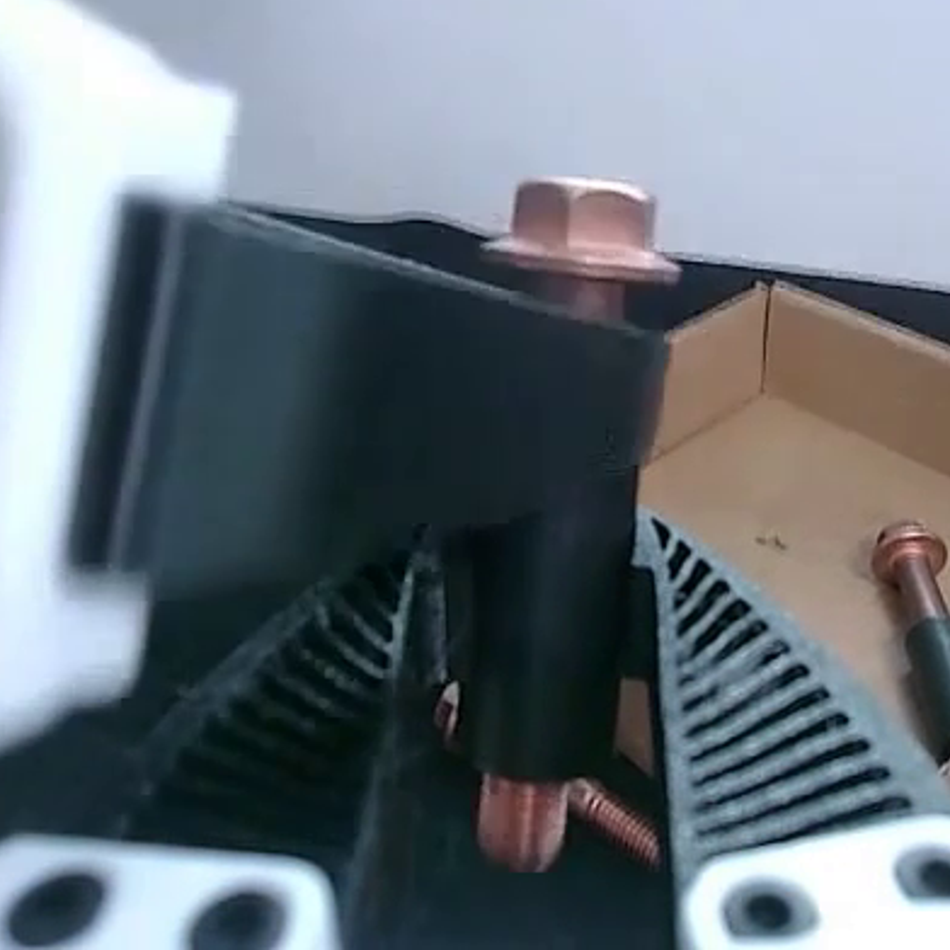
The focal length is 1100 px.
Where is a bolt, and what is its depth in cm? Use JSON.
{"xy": [907, 556], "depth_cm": 31.8}
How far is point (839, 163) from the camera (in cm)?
46.2
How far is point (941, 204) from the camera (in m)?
0.45
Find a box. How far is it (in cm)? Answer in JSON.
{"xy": [820, 422], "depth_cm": 39.6}
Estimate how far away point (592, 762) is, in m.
0.13
